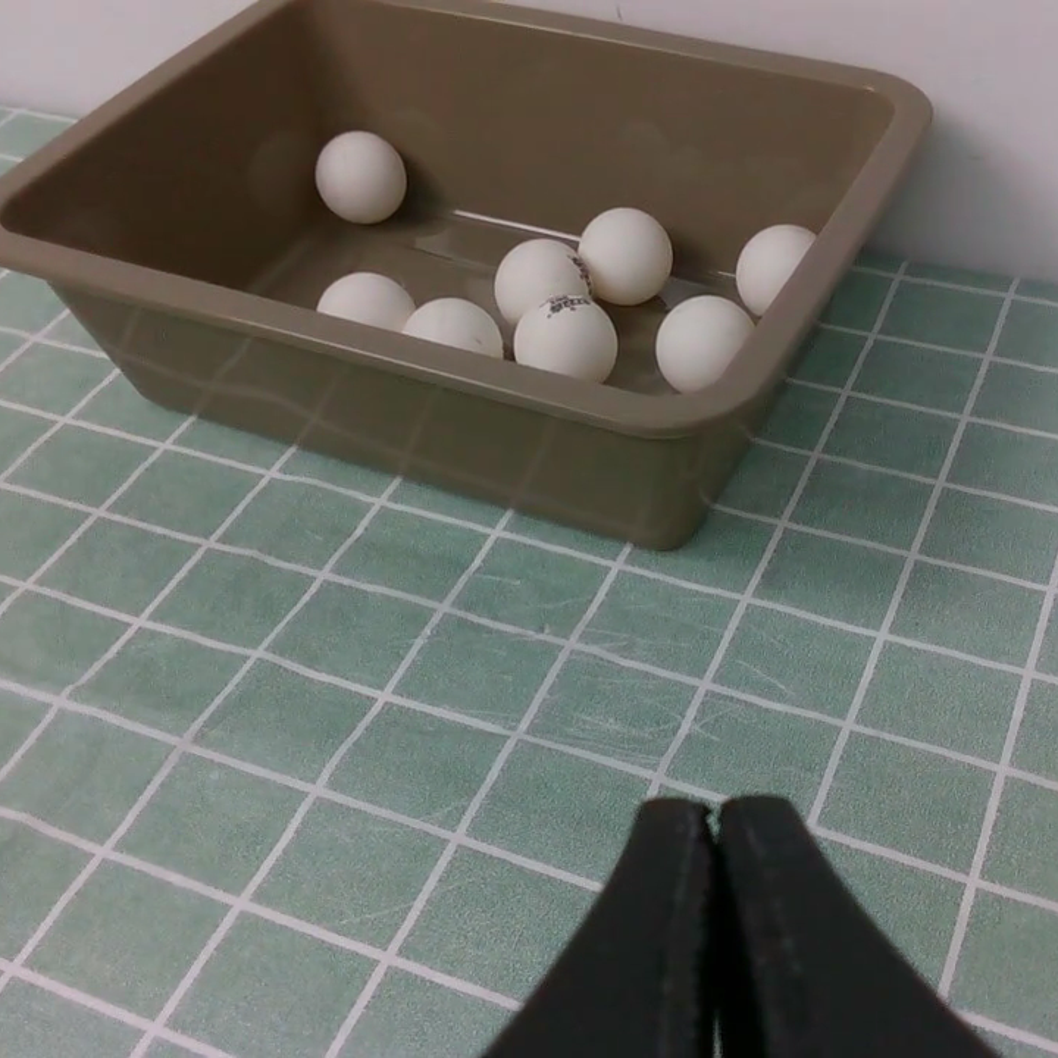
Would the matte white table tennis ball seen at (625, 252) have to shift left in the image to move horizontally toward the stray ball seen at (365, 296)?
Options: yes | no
yes
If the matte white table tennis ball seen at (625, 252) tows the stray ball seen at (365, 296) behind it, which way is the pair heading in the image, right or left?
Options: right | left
right
